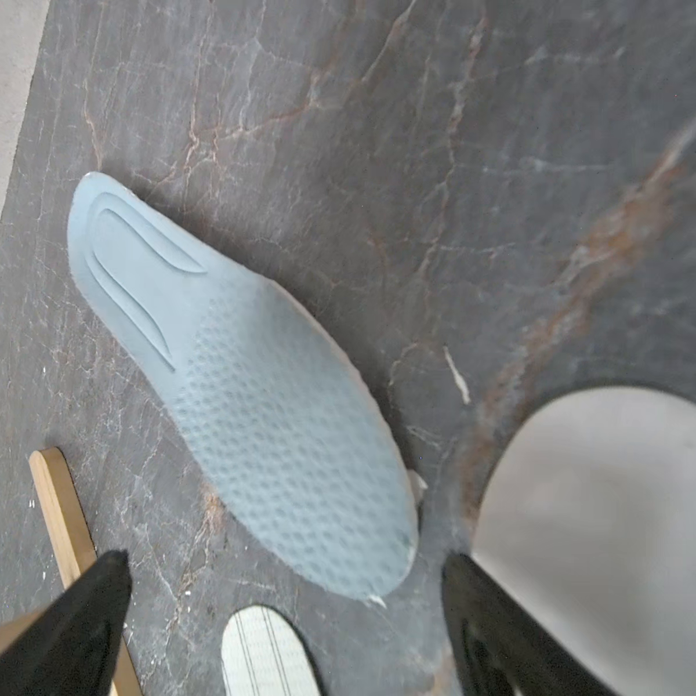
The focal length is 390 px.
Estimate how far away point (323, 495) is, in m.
0.133
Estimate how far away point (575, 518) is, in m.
0.092
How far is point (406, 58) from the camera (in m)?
0.116
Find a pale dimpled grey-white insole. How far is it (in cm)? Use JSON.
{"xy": [336, 499], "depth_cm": 12.9}
